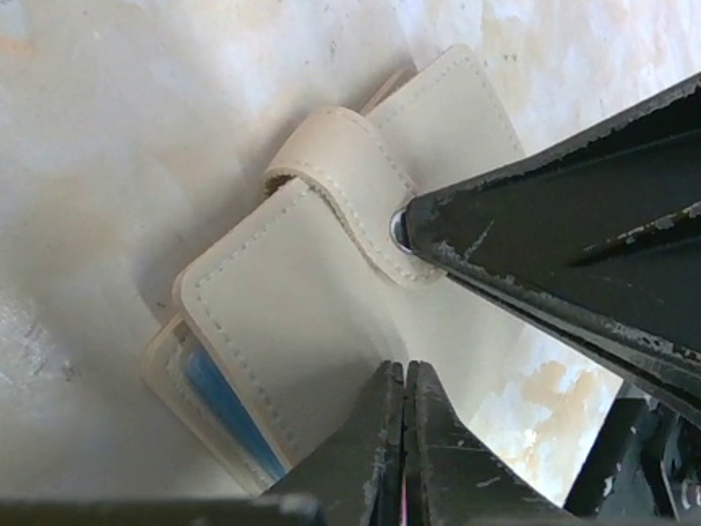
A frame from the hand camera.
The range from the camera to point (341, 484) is 3.2 inches.
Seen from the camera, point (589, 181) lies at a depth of 5.3 inches.
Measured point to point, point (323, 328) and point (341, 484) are 2.2 inches apart.
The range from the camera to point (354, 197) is 5.6 inches.
